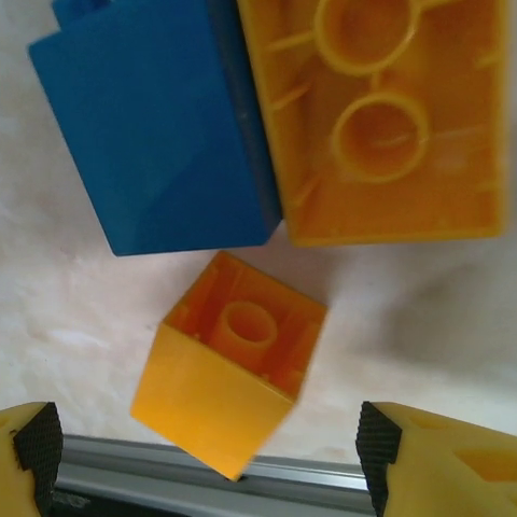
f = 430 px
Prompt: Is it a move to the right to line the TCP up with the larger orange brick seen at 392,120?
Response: yes

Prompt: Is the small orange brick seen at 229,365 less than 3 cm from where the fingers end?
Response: yes

